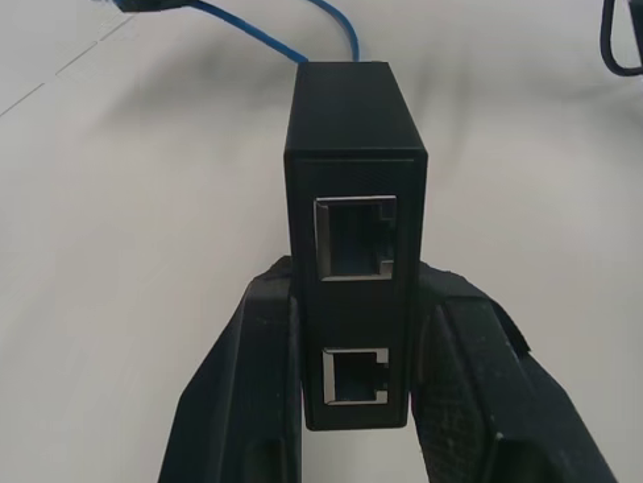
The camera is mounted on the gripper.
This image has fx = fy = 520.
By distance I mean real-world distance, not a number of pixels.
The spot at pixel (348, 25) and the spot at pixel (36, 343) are 297mm apart.
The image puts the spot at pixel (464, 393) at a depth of 63mm.
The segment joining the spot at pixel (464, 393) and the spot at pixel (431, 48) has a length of 347mm.
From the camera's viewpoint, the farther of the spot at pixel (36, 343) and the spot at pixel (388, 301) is the spot at pixel (36, 343).
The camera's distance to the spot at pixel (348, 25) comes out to 376mm.
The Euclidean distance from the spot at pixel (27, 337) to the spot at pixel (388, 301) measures 170mm.
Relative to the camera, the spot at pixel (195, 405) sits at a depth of 63mm.
